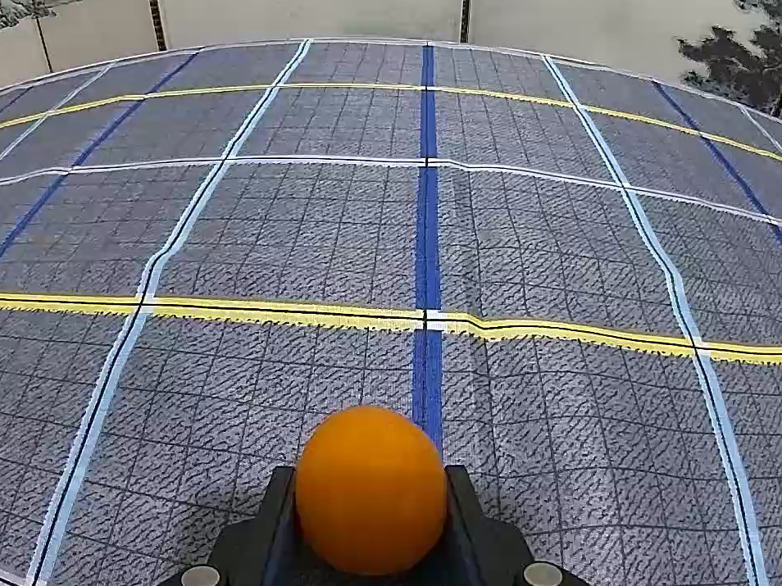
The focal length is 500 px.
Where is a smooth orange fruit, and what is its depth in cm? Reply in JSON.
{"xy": [371, 486], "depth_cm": 9.6}
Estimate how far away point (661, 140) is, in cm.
26.7
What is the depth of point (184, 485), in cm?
12.9
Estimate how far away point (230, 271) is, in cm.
18.4
